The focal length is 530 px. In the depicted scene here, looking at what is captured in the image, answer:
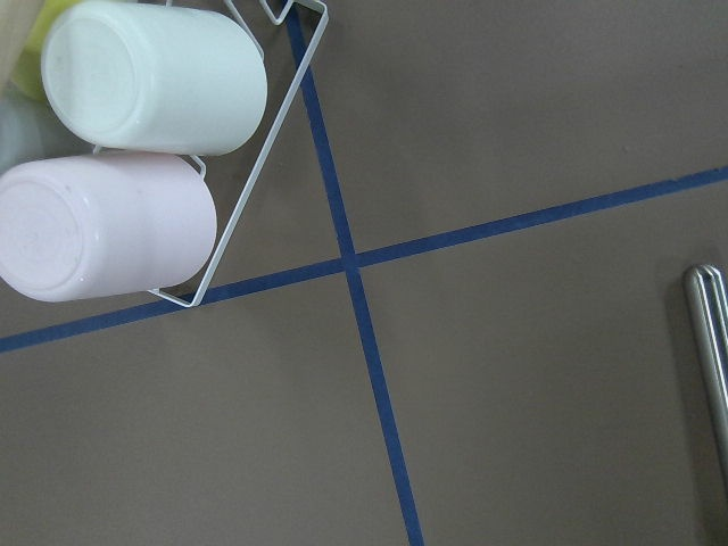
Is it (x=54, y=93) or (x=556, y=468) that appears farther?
(x=556, y=468)

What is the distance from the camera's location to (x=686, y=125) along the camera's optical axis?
1.210ft

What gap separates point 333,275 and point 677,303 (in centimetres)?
24.0

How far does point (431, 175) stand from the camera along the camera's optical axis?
1.211ft

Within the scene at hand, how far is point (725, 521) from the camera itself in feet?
1.20

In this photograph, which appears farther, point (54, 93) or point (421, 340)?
point (421, 340)

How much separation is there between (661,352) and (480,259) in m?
0.14

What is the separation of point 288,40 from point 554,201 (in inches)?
8.55

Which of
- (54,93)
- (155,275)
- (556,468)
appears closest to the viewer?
(54,93)

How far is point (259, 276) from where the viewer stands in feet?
1.21

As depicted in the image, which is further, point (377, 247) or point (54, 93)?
point (377, 247)

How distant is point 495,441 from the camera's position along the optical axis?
1.203 feet

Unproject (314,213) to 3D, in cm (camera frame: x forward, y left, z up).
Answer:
(36.9, 3.5, 4.4)

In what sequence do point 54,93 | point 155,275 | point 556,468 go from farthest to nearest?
1. point 556,468
2. point 155,275
3. point 54,93

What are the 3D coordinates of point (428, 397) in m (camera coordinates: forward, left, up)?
(0.367, -0.044, -0.084)

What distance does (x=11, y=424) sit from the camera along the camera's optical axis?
36.8cm

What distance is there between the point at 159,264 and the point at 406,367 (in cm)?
18.6

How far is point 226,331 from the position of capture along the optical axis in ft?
1.21

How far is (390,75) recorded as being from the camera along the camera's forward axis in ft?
1.21

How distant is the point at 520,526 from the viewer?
366mm

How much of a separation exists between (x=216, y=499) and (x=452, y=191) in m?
0.27

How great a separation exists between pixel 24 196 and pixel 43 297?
1.61 inches

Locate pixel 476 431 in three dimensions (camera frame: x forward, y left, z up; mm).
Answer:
(367, -77, -108)
